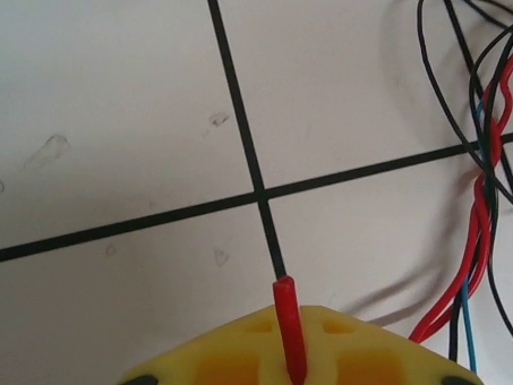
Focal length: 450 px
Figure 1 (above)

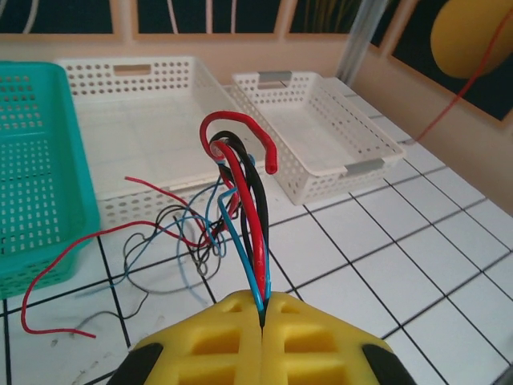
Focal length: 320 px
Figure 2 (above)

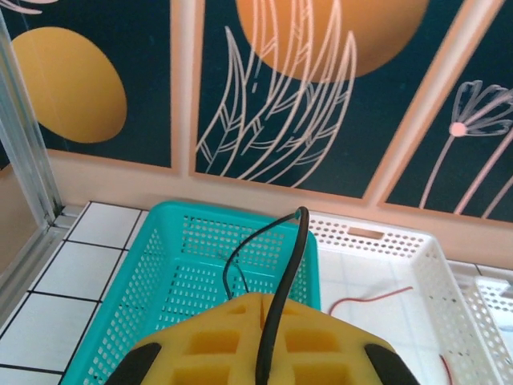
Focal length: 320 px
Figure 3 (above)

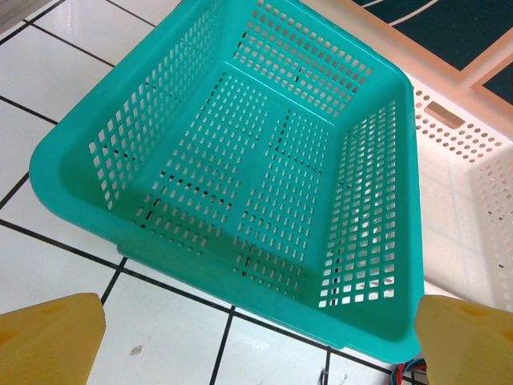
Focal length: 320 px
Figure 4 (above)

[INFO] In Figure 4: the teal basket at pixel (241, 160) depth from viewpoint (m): 0.35
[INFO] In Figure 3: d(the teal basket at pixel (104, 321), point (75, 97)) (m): 0.33
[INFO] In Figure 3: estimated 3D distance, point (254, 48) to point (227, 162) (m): 0.19
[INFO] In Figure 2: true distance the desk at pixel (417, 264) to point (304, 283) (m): 0.19
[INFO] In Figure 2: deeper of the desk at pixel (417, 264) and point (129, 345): desk at pixel (417, 264)
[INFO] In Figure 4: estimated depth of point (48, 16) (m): 0.34
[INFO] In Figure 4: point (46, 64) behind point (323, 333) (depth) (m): 0.13
